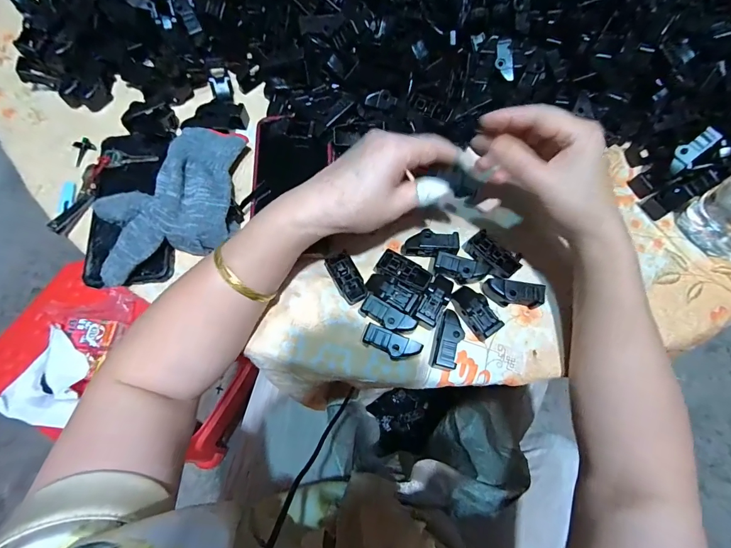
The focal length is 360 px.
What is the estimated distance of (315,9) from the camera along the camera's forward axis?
1.268ft

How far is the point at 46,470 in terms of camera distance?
236 mm

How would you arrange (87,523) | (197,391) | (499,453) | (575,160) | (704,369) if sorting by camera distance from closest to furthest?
(87,523) < (575,160) < (197,391) < (499,453) < (704,369)

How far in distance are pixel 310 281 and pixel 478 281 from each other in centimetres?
15.5

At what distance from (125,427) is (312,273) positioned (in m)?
0.179

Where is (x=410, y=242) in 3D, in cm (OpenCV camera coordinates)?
(4.1, -2.8, 33.0)

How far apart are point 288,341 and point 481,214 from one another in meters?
0.221

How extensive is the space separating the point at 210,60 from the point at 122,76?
0.325 feet

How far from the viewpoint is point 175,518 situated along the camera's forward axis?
217 mm

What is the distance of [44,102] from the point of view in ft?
1.405

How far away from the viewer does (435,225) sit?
35.6 cm

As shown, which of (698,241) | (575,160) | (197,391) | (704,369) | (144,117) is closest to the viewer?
(575,160)

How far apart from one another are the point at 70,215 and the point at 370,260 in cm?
29.6

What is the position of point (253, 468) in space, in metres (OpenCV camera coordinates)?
(-0.152, 0.267, 0.495)

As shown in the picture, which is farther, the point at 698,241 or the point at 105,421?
the point at 698,241

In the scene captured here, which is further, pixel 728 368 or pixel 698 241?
pixel 728 368

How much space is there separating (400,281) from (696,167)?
29.5 centimetres

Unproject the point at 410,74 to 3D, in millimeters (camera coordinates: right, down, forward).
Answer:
(46, -200, 372)

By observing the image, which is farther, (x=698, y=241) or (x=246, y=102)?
(x=246, y=102)

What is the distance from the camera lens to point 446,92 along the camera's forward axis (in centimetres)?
36.7

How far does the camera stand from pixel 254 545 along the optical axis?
0.281 m

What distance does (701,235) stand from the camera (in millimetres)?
345

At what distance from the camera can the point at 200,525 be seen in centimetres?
22.7
